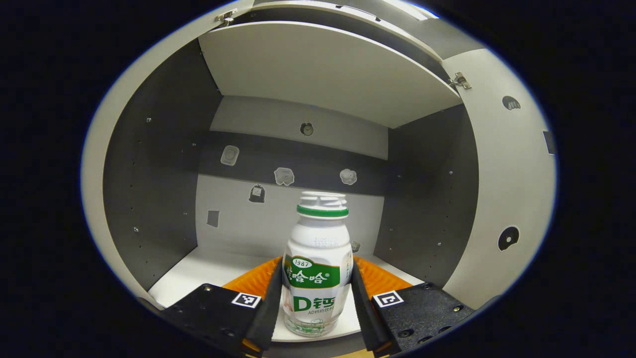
I want the depth gap: how far behind the spot at pixel (410, 91) is the spot at pixel (265, 221)?
[a] 21 cm
[b] 11 cm
[c] 30 cm
[d] 15 cm
-> [b]
Can you tell me whether the spot at pixel (234, 109) or the spot at pixel (385, 229) is closer to the camera?
[a] the spot at pixel (234, 109)
[b] the spot at pixel (385, 229)
-> [a]
At what distance from the camera does the spot at pixel (296, 101) appear?
[a] 19 cm
[b] 61 cm
[c] 34 cm
[d] 11 cm
-> [c]
am i right that the spot at pixel (277, 103) is further from camera than the spot at pixel (319, 201)
[a] Yes
[b] No
-> [a]
what is distance between the spot at pixel (410, 91) and the spot at pixel (277, 103)
[a] 16 cm
[b] 57 cm
[c] 30 cm
-> [c]
